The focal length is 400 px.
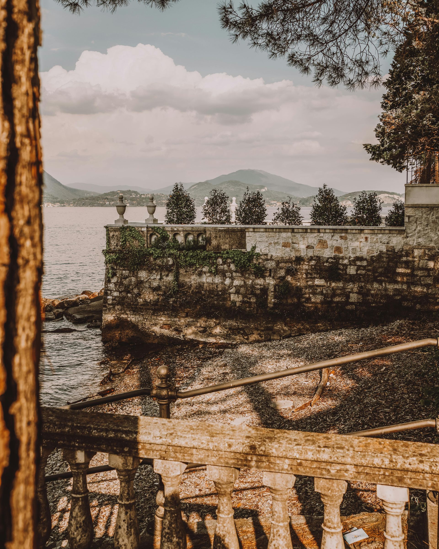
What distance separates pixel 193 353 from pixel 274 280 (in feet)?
10.5

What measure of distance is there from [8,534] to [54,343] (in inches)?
563

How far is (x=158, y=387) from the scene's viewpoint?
2.84m

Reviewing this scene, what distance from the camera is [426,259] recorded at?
1019 centimetres

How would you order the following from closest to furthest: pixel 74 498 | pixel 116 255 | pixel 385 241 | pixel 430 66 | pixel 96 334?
pixel 74 498 → pixel 430 66 → pixel 385 241 → pixel 116 255 → pixel 96 334

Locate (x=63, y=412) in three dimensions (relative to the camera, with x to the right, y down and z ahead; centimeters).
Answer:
(-83, 74, 211)

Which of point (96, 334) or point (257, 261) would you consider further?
point (96, 334)

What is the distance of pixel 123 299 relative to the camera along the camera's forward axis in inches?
505

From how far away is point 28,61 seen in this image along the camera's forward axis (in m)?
0.99

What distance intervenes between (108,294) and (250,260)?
15.8ft

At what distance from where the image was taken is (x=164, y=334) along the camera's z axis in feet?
41.3

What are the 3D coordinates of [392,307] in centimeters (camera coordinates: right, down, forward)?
(466, 90, 1070)

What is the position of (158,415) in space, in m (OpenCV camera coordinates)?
(-1.24, 2.84, 8.00)

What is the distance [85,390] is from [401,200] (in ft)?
45.1

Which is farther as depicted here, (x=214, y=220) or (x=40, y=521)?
(x=214, y=220)

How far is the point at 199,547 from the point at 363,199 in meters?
15.1

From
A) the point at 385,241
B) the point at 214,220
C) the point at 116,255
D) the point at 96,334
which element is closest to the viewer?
the point at 385,241

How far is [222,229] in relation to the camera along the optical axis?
11594 mm

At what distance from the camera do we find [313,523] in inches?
97.4

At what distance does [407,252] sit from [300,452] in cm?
980

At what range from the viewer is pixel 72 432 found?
6.66 feet

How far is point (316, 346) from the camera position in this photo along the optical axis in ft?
33.6
